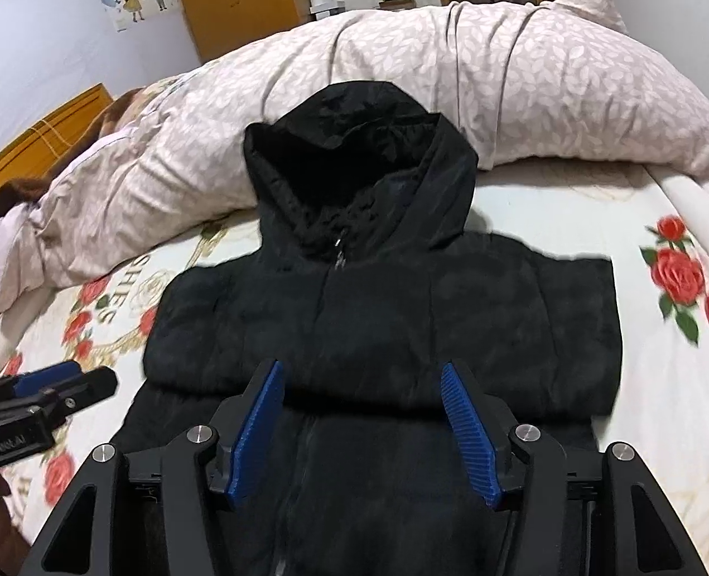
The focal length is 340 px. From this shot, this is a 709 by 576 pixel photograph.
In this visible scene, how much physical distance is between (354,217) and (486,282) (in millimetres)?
232

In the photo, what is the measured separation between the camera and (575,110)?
1.176 feet

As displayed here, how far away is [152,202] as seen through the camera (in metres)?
0.553

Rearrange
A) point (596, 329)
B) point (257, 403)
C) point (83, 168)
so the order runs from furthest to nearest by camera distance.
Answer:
point (83, 168) → point (596, 329) → point (257, 403)

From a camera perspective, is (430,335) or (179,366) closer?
(430,335)

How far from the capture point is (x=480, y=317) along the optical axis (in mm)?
244

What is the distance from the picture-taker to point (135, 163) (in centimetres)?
59.5

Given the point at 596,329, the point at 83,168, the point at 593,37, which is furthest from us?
the point at 83,168

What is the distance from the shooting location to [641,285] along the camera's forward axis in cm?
29.4

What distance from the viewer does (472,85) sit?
40.6 cm

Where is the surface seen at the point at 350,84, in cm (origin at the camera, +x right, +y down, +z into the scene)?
(-0.7, -29.6, 43.7)

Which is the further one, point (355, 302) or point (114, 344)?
point (114, 344)

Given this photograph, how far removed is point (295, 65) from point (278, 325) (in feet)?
1.536

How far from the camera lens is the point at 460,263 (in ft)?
0.935

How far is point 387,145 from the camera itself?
44.1 centimetres

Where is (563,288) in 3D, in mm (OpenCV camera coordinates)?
(180, 1, 257)

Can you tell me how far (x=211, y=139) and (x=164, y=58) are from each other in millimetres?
1909

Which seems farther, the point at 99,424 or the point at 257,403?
the point at 99,424

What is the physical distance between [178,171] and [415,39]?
1.495ft

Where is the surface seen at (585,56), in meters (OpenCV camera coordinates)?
(0.334, -0.334, 0.326)

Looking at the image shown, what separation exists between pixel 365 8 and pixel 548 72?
2.421 metres

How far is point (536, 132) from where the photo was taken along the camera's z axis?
0.404 m

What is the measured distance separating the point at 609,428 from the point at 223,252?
576mm
